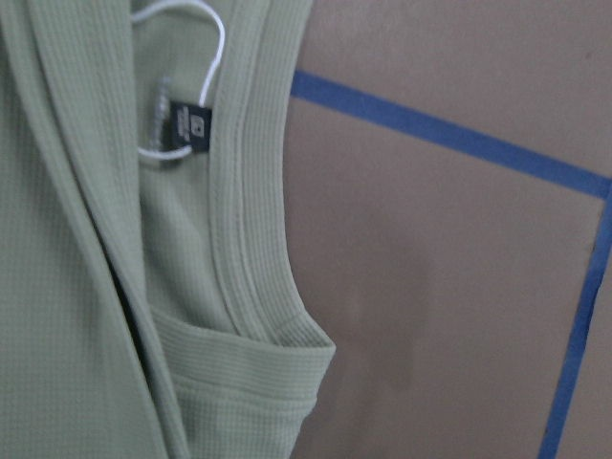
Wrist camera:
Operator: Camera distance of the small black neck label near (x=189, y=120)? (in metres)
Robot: approximately 0.156 m
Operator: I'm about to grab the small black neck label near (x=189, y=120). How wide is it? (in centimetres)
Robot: approximately 1.3 cm
